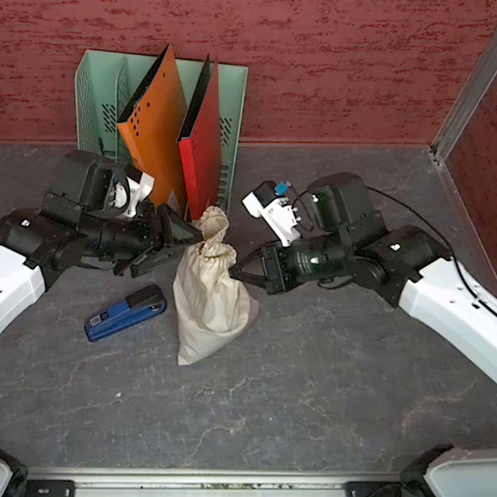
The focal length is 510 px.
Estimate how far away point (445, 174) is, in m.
1.257
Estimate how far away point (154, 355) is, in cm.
90.9
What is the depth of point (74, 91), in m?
0.990
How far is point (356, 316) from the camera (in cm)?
95.8
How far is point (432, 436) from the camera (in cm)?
82.8
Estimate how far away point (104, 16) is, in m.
1.001
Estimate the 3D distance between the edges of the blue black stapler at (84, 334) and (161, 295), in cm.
15.4
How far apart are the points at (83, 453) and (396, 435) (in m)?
0.505
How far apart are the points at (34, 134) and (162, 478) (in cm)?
81.9
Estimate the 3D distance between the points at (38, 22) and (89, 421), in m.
0.741
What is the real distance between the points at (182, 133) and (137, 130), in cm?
8.7
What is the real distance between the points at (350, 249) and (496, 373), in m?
0.182
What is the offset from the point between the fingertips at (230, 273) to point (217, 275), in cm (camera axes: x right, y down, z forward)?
-2.0, 0.1, -1.0
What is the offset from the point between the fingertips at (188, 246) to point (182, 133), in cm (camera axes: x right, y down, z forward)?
-0.8, -17.1, 9.1
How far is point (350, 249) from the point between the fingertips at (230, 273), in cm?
20.3
